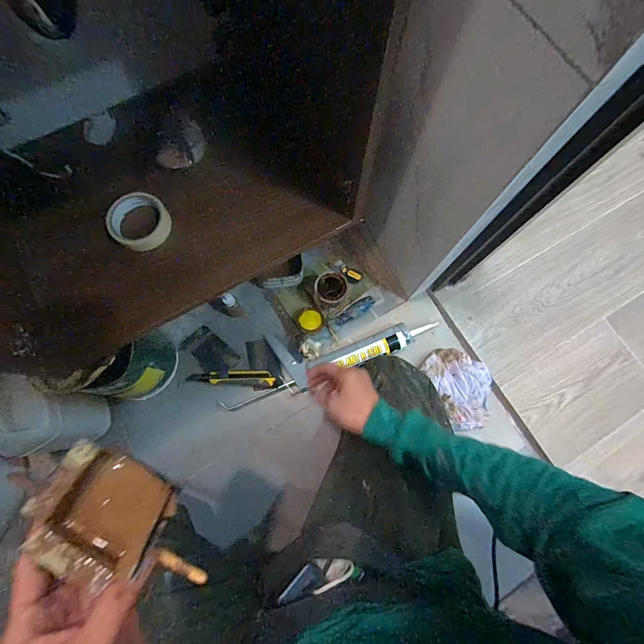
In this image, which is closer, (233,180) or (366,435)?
(366,435)

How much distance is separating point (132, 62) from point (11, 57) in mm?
148

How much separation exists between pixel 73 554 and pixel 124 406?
1.722ft

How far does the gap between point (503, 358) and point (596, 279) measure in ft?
1.06

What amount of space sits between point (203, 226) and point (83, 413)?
0.42 meters

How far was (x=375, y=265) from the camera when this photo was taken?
82.7cm

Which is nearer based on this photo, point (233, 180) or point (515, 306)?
point (233, 180)

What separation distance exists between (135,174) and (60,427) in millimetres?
463

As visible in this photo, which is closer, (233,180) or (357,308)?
(233,180)

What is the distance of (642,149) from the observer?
88.8cm

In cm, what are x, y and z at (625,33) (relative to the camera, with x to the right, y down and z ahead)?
(21.3, -20.2, 23.9)

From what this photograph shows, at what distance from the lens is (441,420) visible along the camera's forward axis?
617 millimetres

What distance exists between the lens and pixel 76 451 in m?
0.25

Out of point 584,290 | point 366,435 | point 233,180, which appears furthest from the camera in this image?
point 584,290

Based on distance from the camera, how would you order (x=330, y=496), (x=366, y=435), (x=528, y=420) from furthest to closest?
(x=528, y=420), (x=330, y=496), (x=366, y=435)

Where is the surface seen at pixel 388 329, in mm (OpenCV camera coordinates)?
(147, 17, 749)

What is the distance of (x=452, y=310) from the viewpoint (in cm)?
79.6

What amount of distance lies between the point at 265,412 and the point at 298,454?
4.40 inches

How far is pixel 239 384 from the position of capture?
29.57 inches

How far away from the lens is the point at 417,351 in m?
0.79

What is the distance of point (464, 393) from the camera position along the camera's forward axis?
2.452 feet

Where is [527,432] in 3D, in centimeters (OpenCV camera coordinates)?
(44.6, 24.0, 73.9)

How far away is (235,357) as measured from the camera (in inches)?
31.08
